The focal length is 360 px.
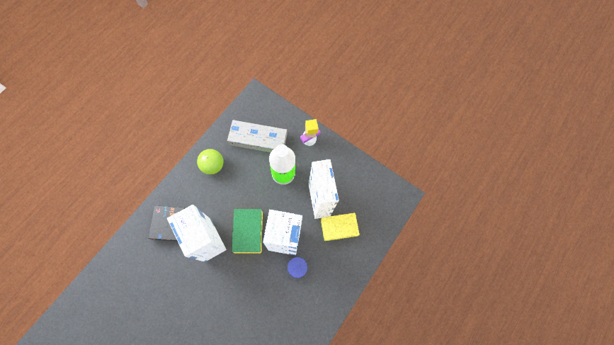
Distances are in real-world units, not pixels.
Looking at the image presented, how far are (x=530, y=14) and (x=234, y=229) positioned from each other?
2.440m

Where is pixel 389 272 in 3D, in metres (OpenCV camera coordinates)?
(0.412, 0.498, 1.795)

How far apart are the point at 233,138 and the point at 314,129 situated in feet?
0.733

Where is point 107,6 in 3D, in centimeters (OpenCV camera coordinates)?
(-121.1, -100.8, 220.0)

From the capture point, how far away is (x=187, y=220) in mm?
755

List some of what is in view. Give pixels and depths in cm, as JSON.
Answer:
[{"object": "sponge", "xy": [247, 231], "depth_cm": 89.5}, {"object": "box", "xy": [323, 188], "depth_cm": 77.9}, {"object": "cylinder", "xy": [297, 267], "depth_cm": 88.4}]

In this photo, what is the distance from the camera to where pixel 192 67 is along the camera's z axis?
2.097 meters

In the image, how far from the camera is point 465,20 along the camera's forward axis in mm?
2276

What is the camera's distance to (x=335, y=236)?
0.908 metres

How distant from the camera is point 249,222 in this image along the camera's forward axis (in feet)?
2.958

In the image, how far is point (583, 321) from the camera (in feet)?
5.782

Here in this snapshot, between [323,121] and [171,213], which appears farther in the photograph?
[323,121]

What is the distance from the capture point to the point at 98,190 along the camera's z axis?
6.103ft

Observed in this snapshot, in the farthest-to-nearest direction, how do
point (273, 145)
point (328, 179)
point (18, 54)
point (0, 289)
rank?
point (18, 54) > point (0, 289) > point (273, 145) > point (328, 179)

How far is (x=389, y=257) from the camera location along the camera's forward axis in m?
1.817

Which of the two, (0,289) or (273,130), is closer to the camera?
(273,130)

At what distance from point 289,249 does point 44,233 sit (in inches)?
63.09

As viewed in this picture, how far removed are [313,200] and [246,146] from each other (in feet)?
0.795
